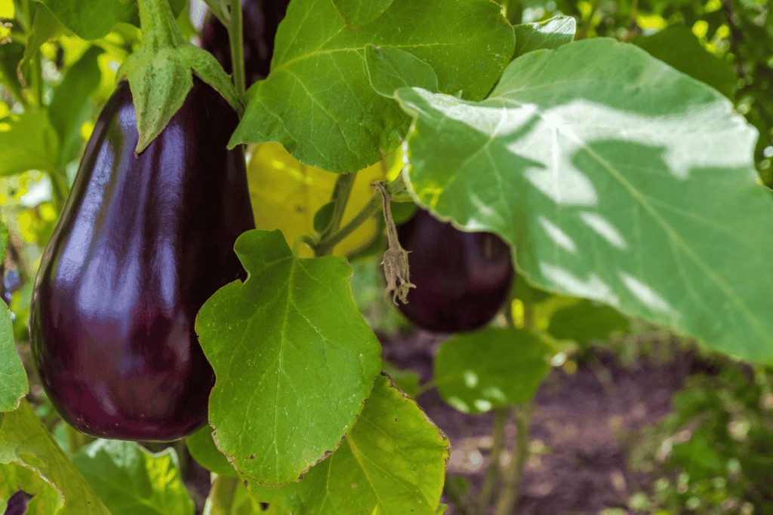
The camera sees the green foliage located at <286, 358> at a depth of 418mm.
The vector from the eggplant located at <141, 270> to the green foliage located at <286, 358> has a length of 76mm.
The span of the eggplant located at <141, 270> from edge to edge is 93mm.
